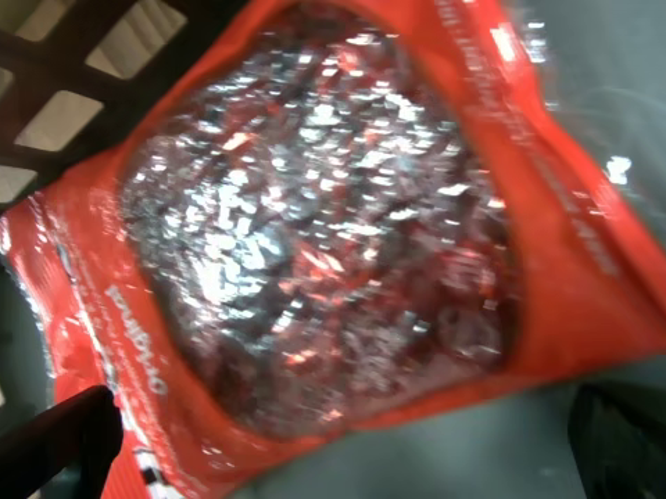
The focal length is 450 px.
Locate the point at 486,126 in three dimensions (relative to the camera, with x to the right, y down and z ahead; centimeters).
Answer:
(2.7, -2.1, 7.8)

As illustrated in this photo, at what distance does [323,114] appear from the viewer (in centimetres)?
8.6

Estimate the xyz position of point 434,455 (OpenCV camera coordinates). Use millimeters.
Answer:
(25, 51, 111)

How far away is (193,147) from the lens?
0.097 meters

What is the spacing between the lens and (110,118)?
0.131 meters

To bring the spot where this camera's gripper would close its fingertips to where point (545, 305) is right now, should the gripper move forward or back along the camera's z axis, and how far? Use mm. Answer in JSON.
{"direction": "back", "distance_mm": 17}

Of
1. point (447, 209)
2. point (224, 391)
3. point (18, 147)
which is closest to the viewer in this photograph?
point (447, 209)

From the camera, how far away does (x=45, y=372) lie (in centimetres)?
16.7

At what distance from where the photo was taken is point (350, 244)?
0.288 feet

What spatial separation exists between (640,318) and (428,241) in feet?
0.126

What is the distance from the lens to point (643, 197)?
0.282 ft

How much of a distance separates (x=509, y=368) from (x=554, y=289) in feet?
0.056

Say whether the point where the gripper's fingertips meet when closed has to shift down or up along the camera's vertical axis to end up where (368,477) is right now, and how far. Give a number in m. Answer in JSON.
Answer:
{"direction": "down", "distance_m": 0.027}

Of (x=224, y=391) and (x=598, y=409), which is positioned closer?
(x=598, y=409)

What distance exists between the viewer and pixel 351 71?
8.4cm

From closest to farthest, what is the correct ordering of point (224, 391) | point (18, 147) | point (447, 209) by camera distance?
point (447, 209), point (224, 391), point (18, 147)

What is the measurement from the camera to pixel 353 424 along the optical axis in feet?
0.313

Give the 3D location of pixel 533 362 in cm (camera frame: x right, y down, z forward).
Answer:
(3.6, 2.1, 8.0)

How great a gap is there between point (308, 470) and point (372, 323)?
0.064 meters

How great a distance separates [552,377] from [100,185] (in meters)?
0.107

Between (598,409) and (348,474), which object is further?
(348,474)

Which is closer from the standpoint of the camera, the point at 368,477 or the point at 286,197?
the point at 286,197

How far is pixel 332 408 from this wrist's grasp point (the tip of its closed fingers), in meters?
0.002

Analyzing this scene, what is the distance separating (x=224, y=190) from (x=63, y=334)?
0.090 meters

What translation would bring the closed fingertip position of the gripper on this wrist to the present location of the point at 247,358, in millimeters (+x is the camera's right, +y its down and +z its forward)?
(-21, -10, 4)

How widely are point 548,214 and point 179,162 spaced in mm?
75

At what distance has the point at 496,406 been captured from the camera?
10.3cm
